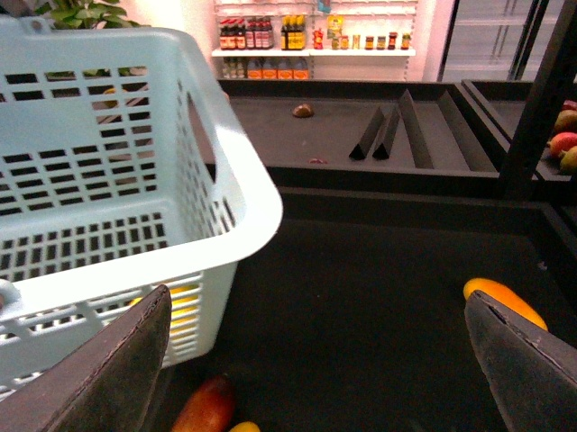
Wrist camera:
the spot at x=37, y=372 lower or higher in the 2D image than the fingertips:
lower
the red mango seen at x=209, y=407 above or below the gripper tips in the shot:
below
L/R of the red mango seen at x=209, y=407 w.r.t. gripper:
left
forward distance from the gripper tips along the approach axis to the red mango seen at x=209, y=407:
7.1 in
